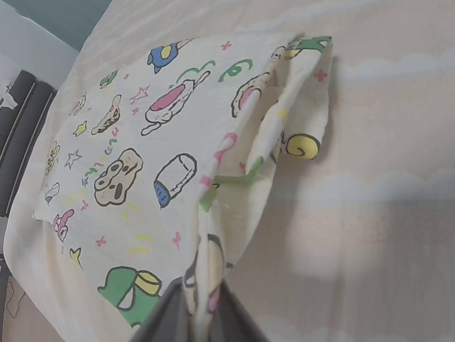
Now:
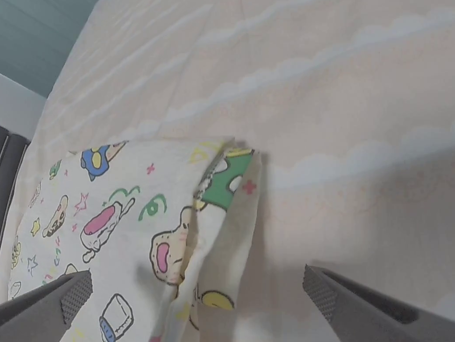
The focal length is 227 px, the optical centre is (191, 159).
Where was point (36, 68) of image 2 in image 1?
[71, 21]
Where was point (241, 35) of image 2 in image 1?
out of view
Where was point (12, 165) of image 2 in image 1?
[37, 110]
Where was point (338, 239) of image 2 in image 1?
[396, 116]
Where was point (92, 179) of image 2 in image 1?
[157, 70]
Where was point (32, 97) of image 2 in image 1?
[64, 48]
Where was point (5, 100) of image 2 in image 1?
[36, 47]
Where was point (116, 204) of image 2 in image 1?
[186, 82]
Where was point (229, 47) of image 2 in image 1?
out of view
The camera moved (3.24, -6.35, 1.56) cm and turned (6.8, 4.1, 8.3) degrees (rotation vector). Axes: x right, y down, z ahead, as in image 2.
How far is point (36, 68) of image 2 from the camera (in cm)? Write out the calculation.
Same point in image 1: (71, 21)
Lens distortion: too large to triangulate
Estimated depth ≈ 168.6 cm
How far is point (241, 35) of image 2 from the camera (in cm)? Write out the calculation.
Same point in image 1: out of view, so can't triangulate
Estimated depth ≈ 18.8 cm
